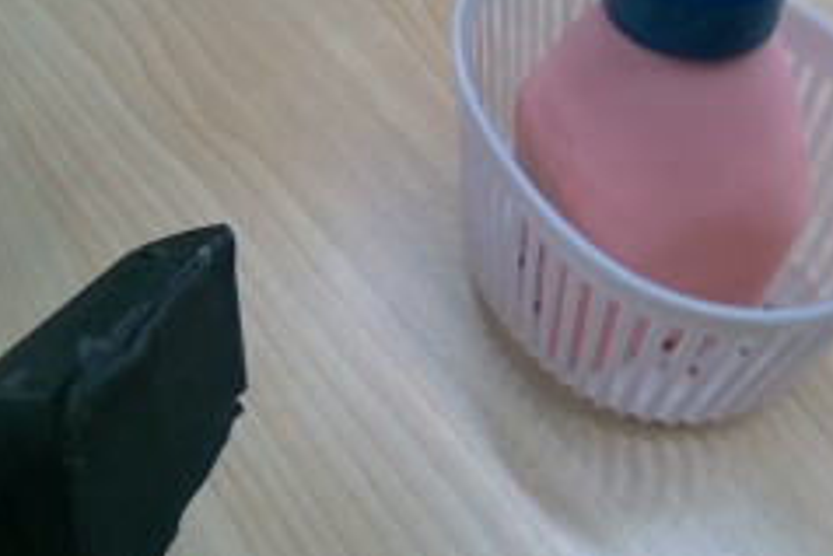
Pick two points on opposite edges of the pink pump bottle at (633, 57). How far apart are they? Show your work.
Physical size ≈ 5.7 cm
Opposite edges: (538, 64), (782, 47)
Size in pixels = √((782 - 538)² + (64 - 47)²) = 245 px
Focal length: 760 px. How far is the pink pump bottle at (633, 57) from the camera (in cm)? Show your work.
Distance = focal length · physical size / size in pixels = 760 · 5.7 / 245 = 17.7 cm
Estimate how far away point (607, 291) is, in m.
0.159
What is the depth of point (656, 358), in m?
0.183
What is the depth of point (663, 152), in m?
0.166
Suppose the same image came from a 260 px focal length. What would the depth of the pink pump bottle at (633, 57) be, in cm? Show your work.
Distance = focal length · physical size / size in pixels = 260 · 5.7 / 245 = 6.0 cm
